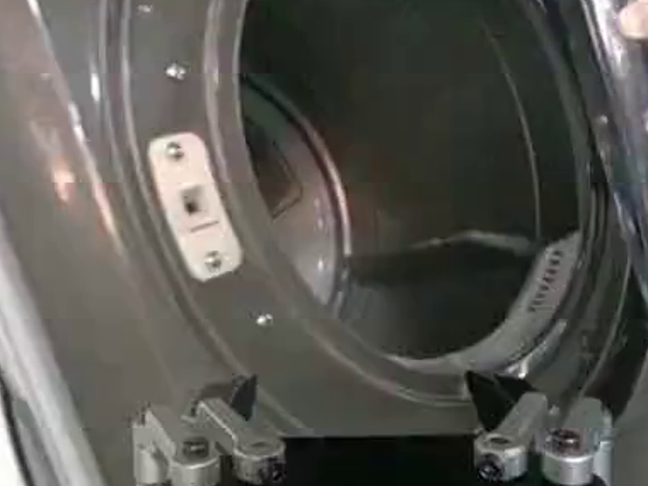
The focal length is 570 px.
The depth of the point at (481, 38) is 28 in.
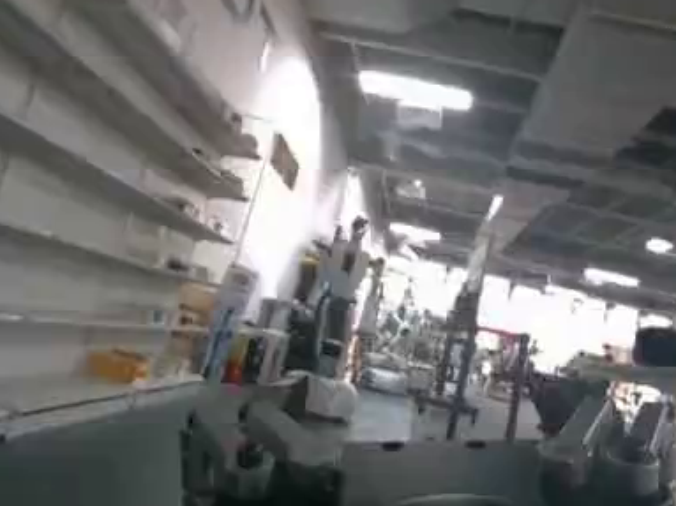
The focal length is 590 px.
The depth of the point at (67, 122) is 96 in.
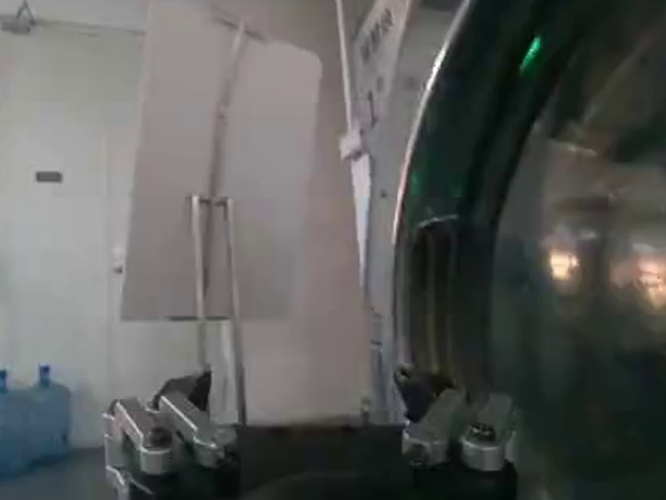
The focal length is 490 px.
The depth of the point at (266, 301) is 69 in.
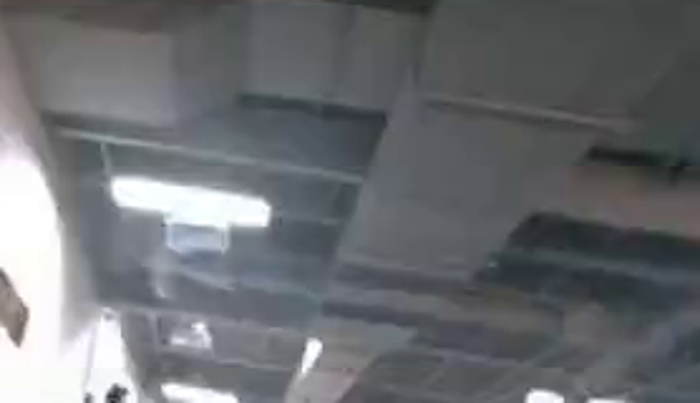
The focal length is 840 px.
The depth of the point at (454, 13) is 148 in.
